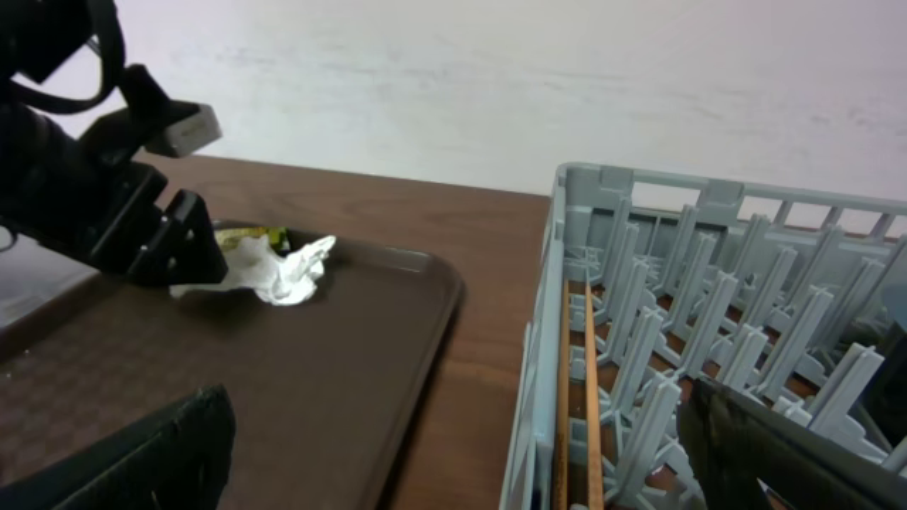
Along the gripper's pointing direction, would the white tissue lie beyond a 0.1 metres advance?
[1] Yes [2] No

[1] Yes

State whether the white tissue appears left or right of the gripper.
[1] right [2] left

[2] left

